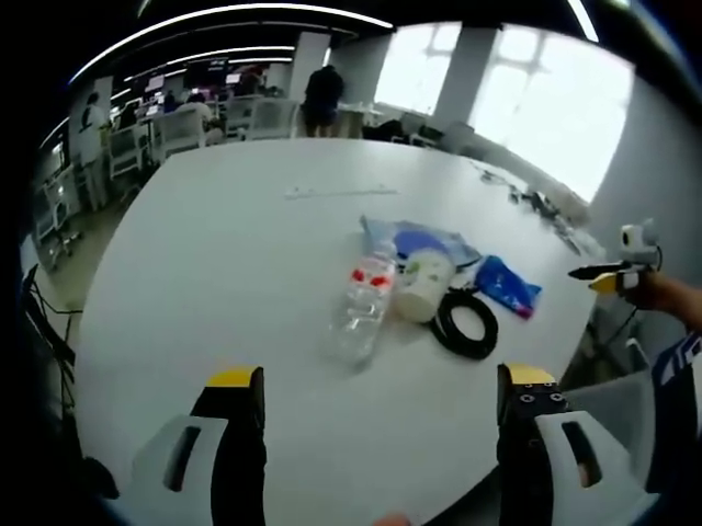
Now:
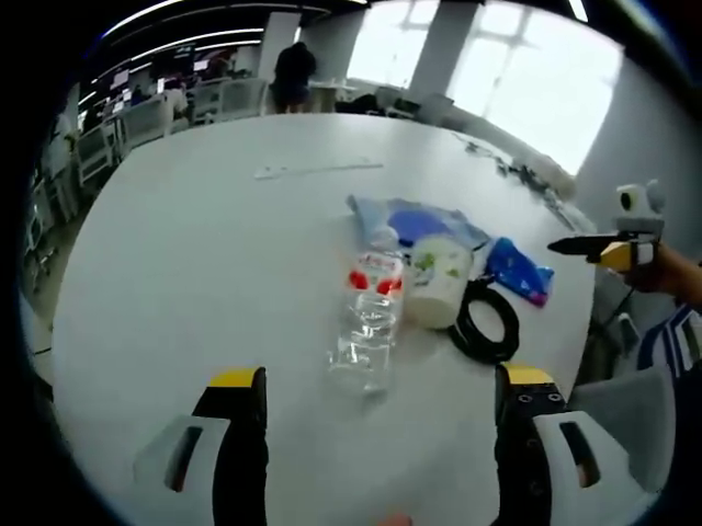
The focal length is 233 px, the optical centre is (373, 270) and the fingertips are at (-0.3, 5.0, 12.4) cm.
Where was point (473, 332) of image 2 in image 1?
[453, 329]
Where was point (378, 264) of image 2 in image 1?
[375, 266]
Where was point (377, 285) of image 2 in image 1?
[371, 280]
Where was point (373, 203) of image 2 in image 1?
[381, 223]
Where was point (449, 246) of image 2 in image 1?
[436, 257]
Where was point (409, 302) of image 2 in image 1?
[396, 299]
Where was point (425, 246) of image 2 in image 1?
[416, 257]
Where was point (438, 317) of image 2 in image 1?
[418, 311]
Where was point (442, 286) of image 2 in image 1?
[422, 286]
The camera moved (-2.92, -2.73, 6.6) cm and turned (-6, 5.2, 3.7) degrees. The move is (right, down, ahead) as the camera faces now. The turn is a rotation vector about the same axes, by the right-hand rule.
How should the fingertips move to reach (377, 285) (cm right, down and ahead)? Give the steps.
In image 1: (371, 280)
Lens distortion: small
With the camera's turn undone = (371, 280) rotated by (6, -5.2, -3.7) degrees = (350, 256)
Disparity in y = 256 - 285 = -29 px
Pixels from centre = 256 - 270 = -14 px
Depth = (focal length * move down - pixels from centre * move ahead) / disparity = (233 * (-2.73) - (-14) * 6.6) / (-29) = (-636.09 - (-92.4)) / (-29) = -543.69 / (-29) = 18.7 cm
Right of the camera = (x - centre x) * depth / focal length = (377 - 373) * 18.7 / 233 = 0.3 cm
Down from the camera = (y - centre y) * depth / focal length = (285 - 270) * 18.7 / 233 = 1.2 cm
From the fingertips = (right, down, depth) - fingertips = (0.3, 1.2, 18.7) - (-0.3, 5.0, 12.4) = (0.6, -3.8, 6.3) cm
Is that point where the fingertips would close? no
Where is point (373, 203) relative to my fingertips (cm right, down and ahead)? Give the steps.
In image 1: (381, 223)
Lens distortion: small
With the camera's turn undone = (381, 223) rotated by (6, -5.2, -3.7) degrees = (356, 197)
Disparity in x = 356 - 373 = -17 px
Pixels from centre = 356 - 373 = -17 px
Depth = (focal length * move right - pixels from centre * move ahead) / disparity = (233 * (-2.92) - (-17) * 6.6) / (-17) = (-680.36 - (-112.2)) / (-17) = -568.16 / (-17) = 33.4 cm
Right of the camera ~ 0.0 cm
Down from the camera ~ -10.0 cm
From the fingertips = (right, down, depth) - fingertips = (0.0, -10.0, 33.4) - (-0.3, 5.0, 12.4) = (0.3, -15.0, 21.0) cm
Is that point where the fingertips would close? no
